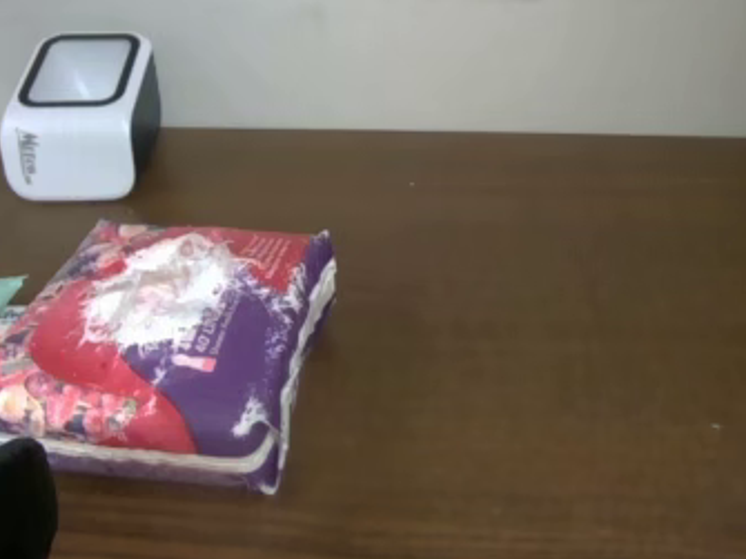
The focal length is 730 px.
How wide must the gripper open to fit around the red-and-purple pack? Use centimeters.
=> My estimate is 12.0 centimeters.
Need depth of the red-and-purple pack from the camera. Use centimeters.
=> Its depth is about 27.6 centimeters.
